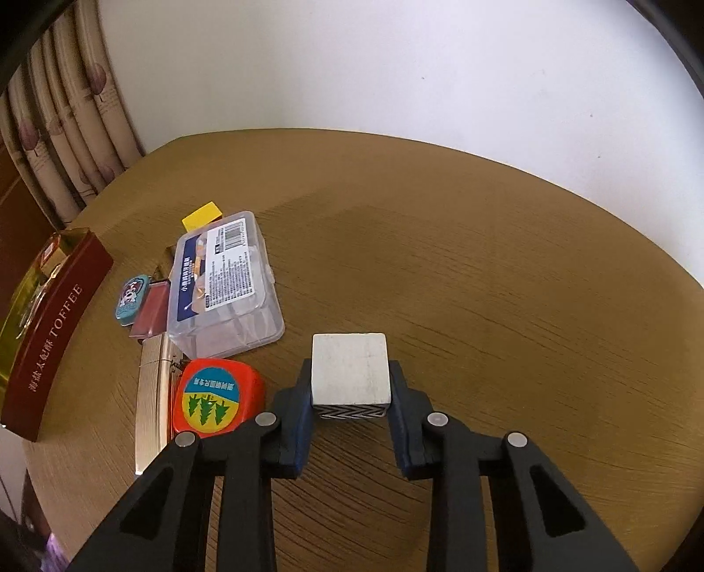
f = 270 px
Q: What's the distance to the surface at [439, 82] from the camera position?
A: Roughly 22.1 cm from the viewpoint.
Q: How far is the surface at [367, 225] from me, looking through this camera?
A: Estimated at 19.7 cm.
Q: Give me the direct distance from the surface at [305, 168] to the surface at [454, 342].
A: Roughly 23.1 cm in a straight line.
Q: What depth would a depth sensor at the camera report for the surface at [305, 168]?
A: About 26.4 cm from the camera.
Q: What margin of depth does the surface at [461, 142] have over the surface at [441, 405]?
A: The surface at [461, 142] is farther by 15.5 cm.
Q: Judging from the image, how far is the surface at [442, 87] from the surface at [439, 82]?
A: Close to 0.8 cm.
